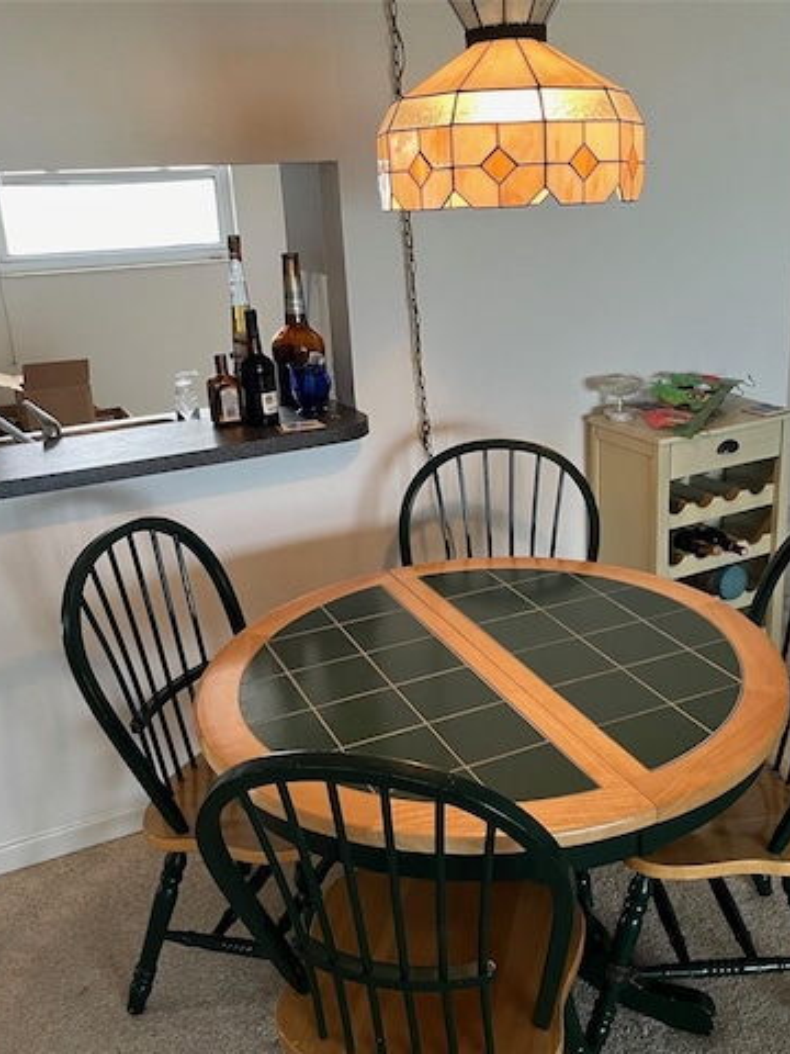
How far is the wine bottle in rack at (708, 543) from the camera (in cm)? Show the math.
Edge pixels: (670, 549), (746, 543)
Physical size ≈ 21.9 cm
Size in the image = sqrt((746 - 670)^2 + (549 - 543)^2) = 76 px
Focal length ≈ 1050 px
Depth = focal length * physical size / size in the image = 1050 * 21.9 / 76 = 302.6 cm
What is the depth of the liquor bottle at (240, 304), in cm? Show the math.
Edge pixels: (235, 233), (239, 369)
Physical size ≈ 31.0 cm
Size in the image = sqrt((239 - 235)^2 + (369 - 233)^2) = 136 px
Depth = focal length * physical size / size in the image = 1050 * 31.0 / 136 = 239.3 cm
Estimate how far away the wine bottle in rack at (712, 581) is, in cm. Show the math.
Edge pixels: (684, 583), (745, 565)
Physical size ≈ 18.8 cm
Size in the image = sqrt((745 - 684)^2 + (583 - 565)^2) = 64 px
Depth = focal length * physical size / size in the image = 1050 * 18.8 / 64 = 308.4 cm
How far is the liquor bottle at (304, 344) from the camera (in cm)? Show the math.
Edge pixels: (284, 252), (307, 418)
Physical size ≈ 40.9 cm
Size in the image = sqrt((307 - 284)^2 + (418 - 252)^2) = 168 px
Depth = focal length * physical size / size in the image = 1050 * 40.9 / 168 = 255.6 cm
